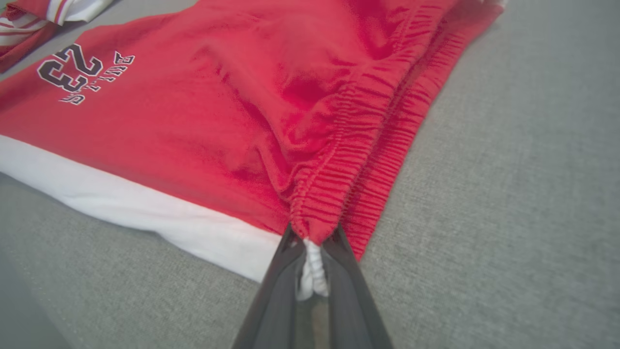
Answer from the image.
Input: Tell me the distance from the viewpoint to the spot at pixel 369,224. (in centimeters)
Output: about 9cm
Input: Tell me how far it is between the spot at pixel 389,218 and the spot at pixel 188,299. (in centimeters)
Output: about 8cm
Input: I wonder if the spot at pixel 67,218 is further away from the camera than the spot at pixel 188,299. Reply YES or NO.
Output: YES
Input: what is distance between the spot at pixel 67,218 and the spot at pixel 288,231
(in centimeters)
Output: about 13cm
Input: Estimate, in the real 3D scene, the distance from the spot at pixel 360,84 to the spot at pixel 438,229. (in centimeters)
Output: about 7cm
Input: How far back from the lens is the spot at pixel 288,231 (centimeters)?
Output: about 8cm
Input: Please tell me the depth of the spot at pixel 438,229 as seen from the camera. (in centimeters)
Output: about 9cm
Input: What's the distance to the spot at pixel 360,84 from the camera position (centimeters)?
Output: about 10cm
